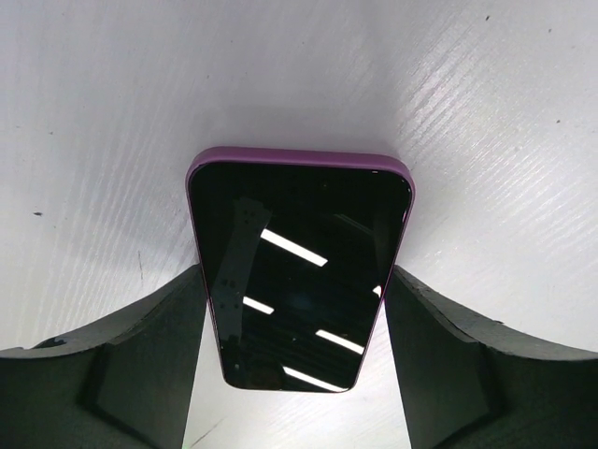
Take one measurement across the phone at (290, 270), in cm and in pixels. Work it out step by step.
Physical size: about 6.8 cm
Endpoints: (202, 266), (390, 275)
Size in pixels = sqrt((390 - 202)^2 + (275 - 266)^2) = 188 px
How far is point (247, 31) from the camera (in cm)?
9.3
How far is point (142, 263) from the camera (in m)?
0.149
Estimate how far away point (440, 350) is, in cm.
8.8
